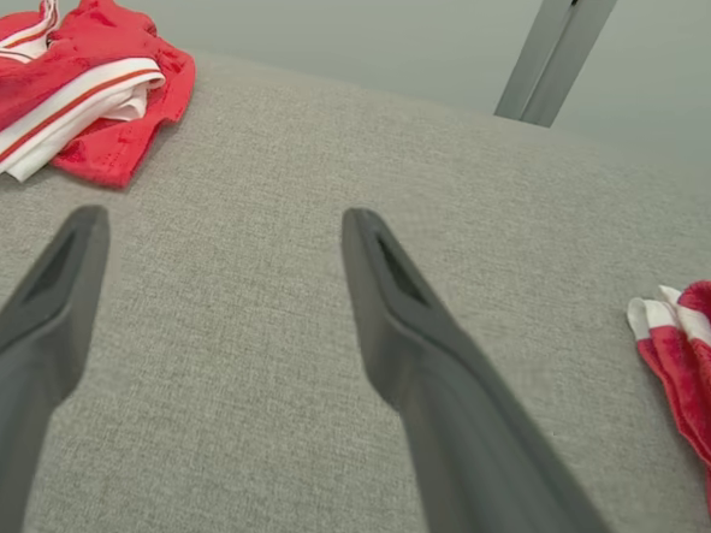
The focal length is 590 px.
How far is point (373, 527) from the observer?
21.2 cm

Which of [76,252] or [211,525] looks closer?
[76,252]

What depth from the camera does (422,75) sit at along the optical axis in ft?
2.576

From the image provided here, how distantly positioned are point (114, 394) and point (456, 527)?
174 mm

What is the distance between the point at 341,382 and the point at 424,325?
166 mm

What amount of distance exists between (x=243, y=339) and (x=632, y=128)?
728 mm

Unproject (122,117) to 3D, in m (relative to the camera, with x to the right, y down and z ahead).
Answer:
(-0.137, -0.089, 0.327)

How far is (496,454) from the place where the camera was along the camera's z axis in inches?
2.79

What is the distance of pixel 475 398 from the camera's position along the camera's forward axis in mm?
76

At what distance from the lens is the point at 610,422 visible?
0.885 ft

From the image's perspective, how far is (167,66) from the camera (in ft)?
1.352

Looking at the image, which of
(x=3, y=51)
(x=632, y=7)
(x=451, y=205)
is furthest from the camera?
(x=632, y=7)

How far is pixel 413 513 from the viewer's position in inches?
8.63

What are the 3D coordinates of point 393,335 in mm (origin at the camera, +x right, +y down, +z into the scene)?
(5, 9, 85)

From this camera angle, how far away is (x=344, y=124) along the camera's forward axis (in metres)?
0.407

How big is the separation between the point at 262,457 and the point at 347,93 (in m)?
0.324

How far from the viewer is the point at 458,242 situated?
1.084ft

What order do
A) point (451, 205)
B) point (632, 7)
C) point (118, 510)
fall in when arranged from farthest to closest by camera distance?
point (632, 7), point (451, 205), point (118, 510)

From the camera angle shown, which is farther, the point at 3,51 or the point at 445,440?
the point at 3,51

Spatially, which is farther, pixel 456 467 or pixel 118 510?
pixel 118 510

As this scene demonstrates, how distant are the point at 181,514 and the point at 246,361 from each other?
0.063 m

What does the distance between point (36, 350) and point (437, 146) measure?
0.370m

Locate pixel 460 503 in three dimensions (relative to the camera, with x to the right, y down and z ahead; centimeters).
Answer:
(1.0, 2.5, 6.9)
